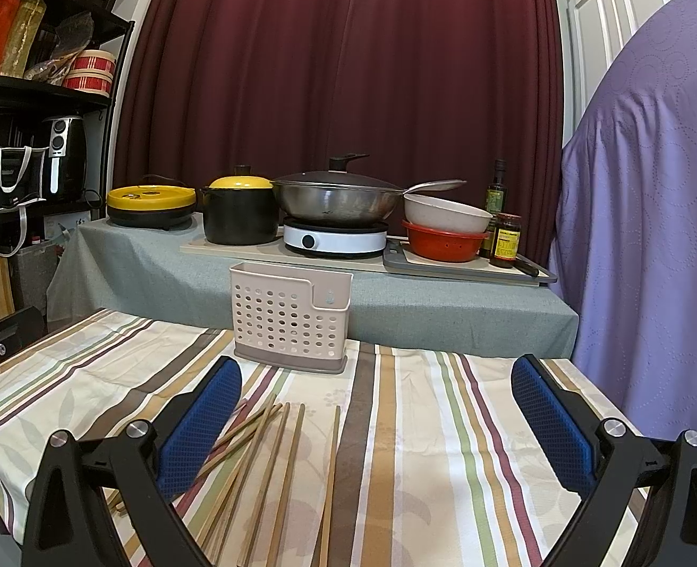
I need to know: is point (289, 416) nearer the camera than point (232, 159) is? Yes
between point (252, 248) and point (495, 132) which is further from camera Point (495, 132)
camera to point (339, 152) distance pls 106.0 centimeters
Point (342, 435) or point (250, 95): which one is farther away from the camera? Point (250, 95)
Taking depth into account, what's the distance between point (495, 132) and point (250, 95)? 92.0 centimeters
